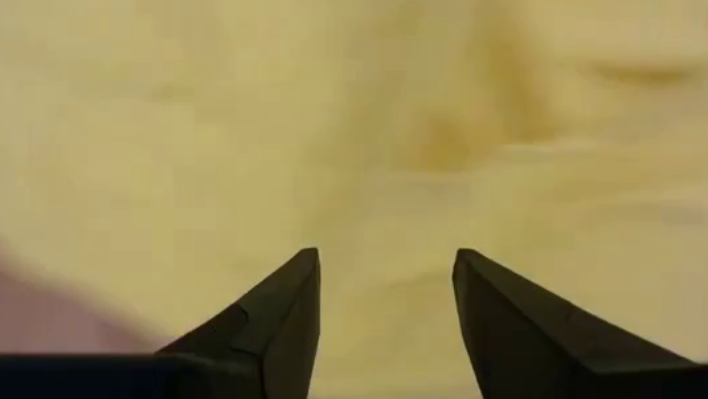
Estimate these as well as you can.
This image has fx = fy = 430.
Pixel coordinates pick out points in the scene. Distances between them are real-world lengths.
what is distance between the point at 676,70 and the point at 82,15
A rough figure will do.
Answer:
My estimate is 30 centimeters.
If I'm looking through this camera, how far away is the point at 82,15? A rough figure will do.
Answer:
Its depth is about 23 centimeters.
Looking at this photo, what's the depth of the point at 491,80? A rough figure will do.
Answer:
I'd say 20 centimeters.
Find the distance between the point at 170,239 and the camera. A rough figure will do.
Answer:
It's 22 centimeters away.
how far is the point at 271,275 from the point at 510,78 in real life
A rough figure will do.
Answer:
I'd say 16 centimeters.
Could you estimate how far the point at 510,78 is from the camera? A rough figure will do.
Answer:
Estimated at 20 centimeters.
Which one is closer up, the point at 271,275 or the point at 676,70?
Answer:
I'd say the point at 271,275.
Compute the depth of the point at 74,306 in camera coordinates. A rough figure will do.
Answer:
About 22 centimeters from the camera.
